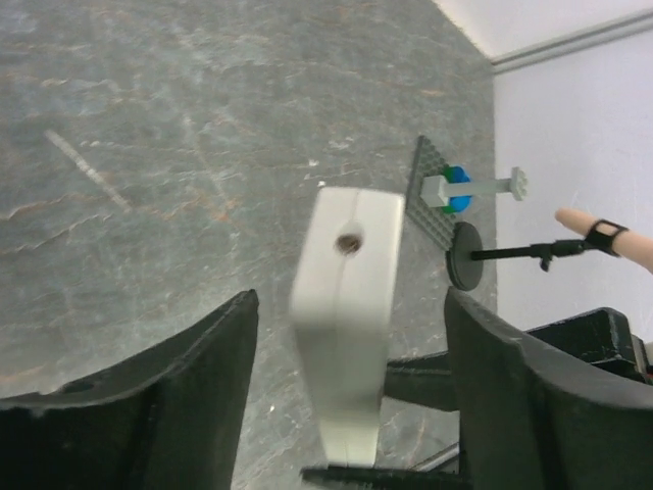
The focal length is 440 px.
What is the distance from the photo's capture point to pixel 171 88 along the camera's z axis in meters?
0.358

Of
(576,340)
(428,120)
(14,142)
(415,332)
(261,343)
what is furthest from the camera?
(428,120)

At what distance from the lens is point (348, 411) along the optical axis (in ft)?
0.430

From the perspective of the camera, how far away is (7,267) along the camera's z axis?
0.903 ft

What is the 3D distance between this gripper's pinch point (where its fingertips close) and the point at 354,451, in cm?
5.6

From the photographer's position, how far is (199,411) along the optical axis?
96 millimetres

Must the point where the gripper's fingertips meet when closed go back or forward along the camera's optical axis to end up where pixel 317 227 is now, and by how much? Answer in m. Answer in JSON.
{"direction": "back", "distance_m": 0.049}

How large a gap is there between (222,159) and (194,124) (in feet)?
0.122

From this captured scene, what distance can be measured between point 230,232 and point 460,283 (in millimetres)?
429

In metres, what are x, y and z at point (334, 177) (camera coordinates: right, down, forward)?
(0.010, -0.077, 0.498)

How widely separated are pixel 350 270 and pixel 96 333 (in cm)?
27.3

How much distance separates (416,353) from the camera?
60.8 cm

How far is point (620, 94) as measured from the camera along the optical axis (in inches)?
29.76

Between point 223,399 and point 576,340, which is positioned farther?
point 576,340

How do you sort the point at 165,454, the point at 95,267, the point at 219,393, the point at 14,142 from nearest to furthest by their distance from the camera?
the point at 165,454 → the point at 219,393 → the point at 14,142 → the point at 95,267

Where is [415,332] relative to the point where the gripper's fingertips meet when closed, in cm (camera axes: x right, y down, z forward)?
(11.7, 10.2, 45.8)

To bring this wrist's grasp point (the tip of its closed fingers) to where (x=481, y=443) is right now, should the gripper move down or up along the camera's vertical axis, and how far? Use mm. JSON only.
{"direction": "down", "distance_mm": 29}

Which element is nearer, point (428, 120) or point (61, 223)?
point (61, 223)

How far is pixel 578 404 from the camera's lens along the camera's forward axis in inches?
2.33

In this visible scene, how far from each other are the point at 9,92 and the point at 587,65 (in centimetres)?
89.8

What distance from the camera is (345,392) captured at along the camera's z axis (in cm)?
12.1

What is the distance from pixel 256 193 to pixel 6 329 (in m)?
0.214

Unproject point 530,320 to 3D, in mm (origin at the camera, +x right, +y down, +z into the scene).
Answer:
(389, 143, 812)

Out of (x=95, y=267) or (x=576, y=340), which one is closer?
(x=576, y=340)

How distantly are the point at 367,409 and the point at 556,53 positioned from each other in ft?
3.055

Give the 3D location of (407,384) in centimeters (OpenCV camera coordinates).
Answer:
(3.5, 6.0, 18.7)

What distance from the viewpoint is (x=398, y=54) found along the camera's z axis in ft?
2.001
